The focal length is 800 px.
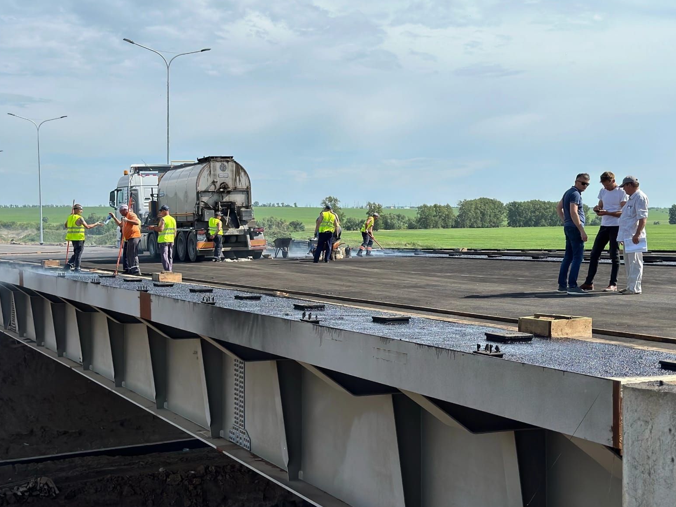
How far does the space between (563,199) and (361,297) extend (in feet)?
11.3

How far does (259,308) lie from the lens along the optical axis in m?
7.56

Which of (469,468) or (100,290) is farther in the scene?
(100,290)

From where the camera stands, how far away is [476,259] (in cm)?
2231

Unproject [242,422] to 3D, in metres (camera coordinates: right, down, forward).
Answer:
(-1.06, 1.87, 8.81)

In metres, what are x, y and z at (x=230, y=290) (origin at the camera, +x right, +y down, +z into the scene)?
(-1.37, 0.47, 10.17)

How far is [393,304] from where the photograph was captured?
935 centimetres

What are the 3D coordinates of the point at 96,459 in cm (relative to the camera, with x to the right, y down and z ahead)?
(-698, 594, 2300)

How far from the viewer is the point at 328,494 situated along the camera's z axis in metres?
6.99

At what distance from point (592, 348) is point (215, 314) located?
423cm

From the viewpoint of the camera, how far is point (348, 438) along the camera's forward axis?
674 cm

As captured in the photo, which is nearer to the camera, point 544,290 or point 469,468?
point 469,468

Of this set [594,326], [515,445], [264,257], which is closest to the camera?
[515,445]

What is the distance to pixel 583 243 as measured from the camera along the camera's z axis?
39.2ft

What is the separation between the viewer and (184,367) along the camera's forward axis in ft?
34.0

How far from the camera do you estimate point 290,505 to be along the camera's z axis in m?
20.5

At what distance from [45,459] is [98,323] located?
11502mm

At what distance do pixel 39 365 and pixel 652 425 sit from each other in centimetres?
2560

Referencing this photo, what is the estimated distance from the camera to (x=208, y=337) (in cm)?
828

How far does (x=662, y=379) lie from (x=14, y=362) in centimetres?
2582

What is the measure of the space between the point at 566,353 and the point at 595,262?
8.15 metres

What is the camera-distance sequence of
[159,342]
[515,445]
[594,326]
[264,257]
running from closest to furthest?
[515,445], [594,326], [159,342], [264,257]
